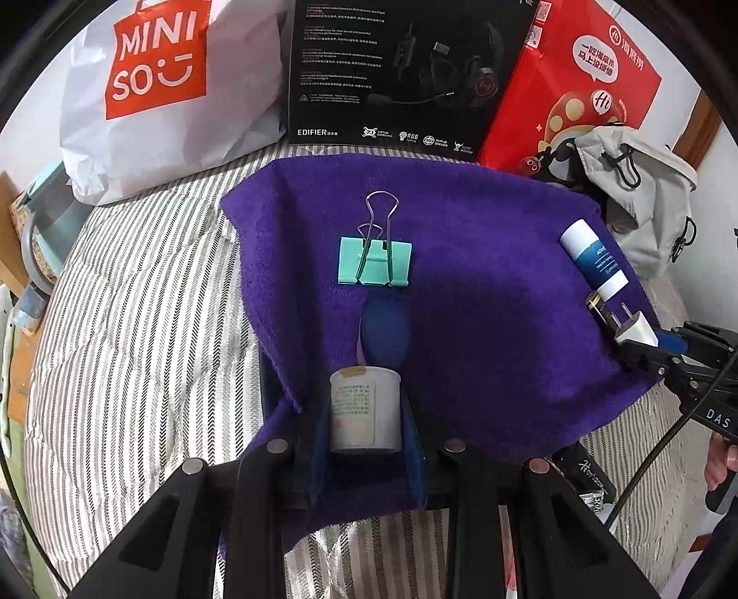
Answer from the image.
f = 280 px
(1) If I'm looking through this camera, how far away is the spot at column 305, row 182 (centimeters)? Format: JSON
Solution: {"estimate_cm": 17.3}
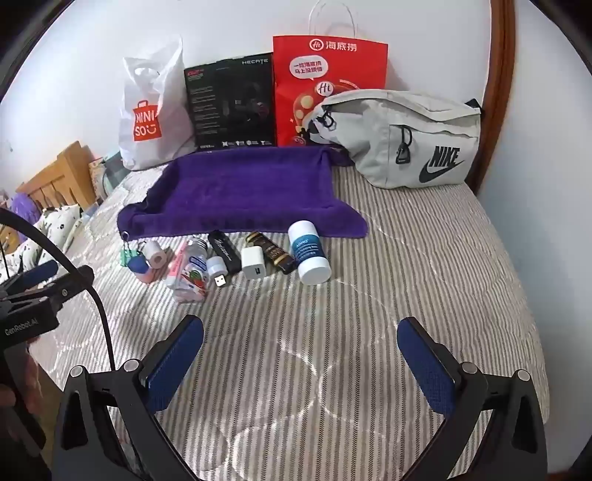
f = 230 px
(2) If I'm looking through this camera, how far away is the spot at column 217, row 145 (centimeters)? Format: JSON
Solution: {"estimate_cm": 50.0}
